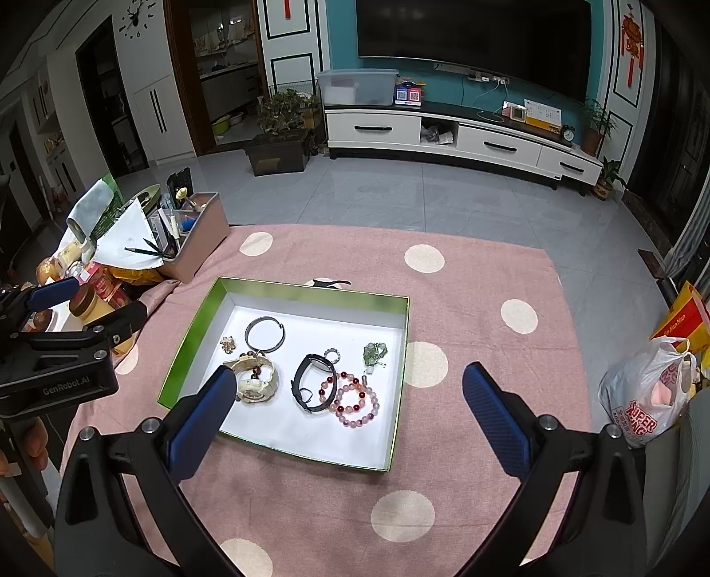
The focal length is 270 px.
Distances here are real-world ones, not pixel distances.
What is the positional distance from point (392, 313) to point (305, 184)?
4.551 ft

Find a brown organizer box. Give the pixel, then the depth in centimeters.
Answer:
(195, 231), 45.5 centimeters

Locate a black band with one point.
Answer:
(311, 384)

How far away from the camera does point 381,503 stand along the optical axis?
237 millimetres

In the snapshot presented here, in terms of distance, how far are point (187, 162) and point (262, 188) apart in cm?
133.7

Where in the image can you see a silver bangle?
(265, 334)

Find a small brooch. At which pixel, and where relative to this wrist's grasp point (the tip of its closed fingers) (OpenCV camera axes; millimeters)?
(227, 344), offset (-186, 48, 247)

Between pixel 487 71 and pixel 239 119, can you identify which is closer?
pixel 487 71

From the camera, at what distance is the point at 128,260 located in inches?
14.39

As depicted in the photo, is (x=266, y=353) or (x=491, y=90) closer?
(x=266, y=353)

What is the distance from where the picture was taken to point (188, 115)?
182.0 centimetres

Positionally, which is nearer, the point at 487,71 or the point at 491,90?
the point at 487,71

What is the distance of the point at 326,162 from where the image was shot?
5.668ft

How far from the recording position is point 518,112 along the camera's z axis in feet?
4.418

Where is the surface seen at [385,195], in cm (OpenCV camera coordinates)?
(18.7, -49.8, 141.1)

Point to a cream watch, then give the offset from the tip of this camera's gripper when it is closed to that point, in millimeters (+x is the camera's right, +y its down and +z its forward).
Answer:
(255,382), offset (-115, 76, 171)

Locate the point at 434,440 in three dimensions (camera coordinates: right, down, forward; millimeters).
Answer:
(100, 183, 282)

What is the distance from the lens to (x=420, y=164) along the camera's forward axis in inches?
65.21

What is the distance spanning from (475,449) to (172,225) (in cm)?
60.7

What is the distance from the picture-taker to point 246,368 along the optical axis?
0.345 meters

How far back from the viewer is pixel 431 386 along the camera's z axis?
328 mm

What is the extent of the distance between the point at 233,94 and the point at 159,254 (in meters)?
3.275

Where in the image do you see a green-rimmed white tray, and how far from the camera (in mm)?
(195, 320), 326 mm
